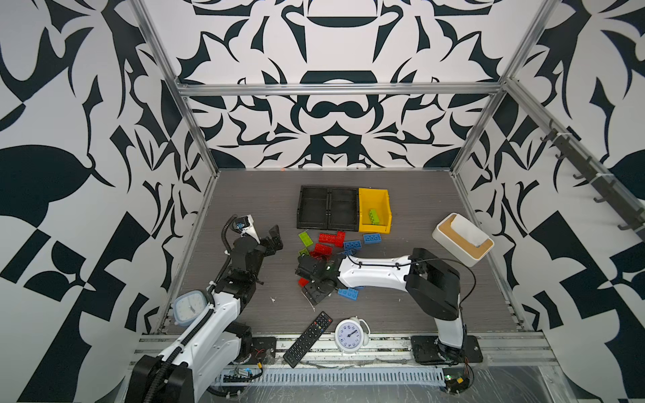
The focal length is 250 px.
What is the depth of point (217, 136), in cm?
113.4
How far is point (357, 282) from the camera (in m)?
0.599
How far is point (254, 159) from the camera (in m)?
1.238
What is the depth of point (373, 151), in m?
1.227
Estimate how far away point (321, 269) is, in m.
0.686
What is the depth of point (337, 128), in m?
1.115
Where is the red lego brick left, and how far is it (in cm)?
(326, 238), 98.5 cm
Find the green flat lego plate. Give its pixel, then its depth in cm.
(304, 236), 99.6 cm
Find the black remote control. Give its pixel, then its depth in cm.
(310, 338), 76.6 cm
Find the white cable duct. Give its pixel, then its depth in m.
(433, 374), 0.721 m
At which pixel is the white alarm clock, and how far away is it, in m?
(351, 335), 0.757 m
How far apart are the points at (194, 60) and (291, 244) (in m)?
0.732
